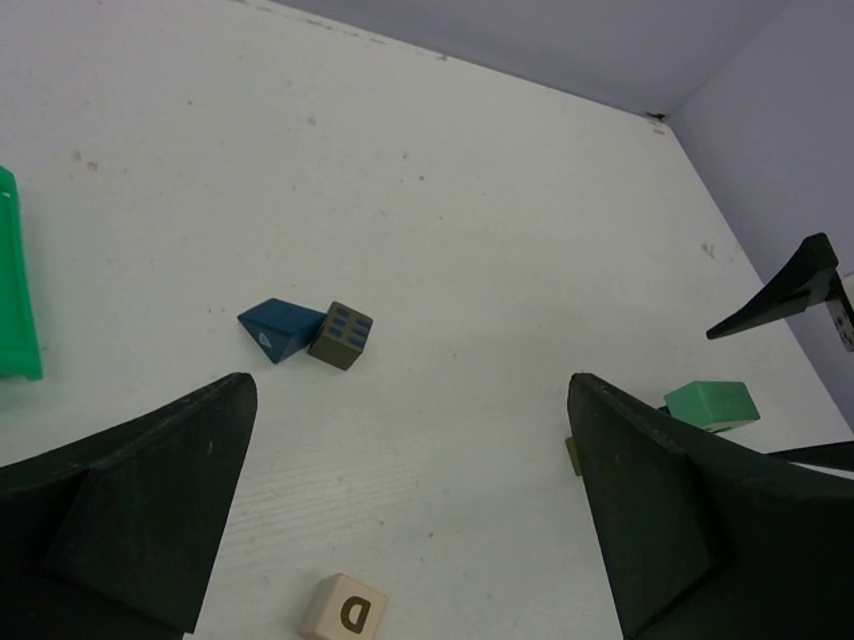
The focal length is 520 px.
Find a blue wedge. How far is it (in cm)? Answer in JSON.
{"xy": [278, 330], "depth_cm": 30.8}
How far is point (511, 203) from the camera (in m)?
0.54
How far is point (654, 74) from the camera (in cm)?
77.5
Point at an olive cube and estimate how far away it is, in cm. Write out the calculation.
Position in the image: (343, 335)
Endpoints: (329, 363), (355, 310)
Size in pixels = √((355 - 329)² + (363 - 310)²) = 59 px
Real size ≈ 3.9 cm
Depth = focal length × real size / size in pixels = 520 × 3.9 / 59 = 34.4 cm
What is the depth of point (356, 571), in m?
0.29
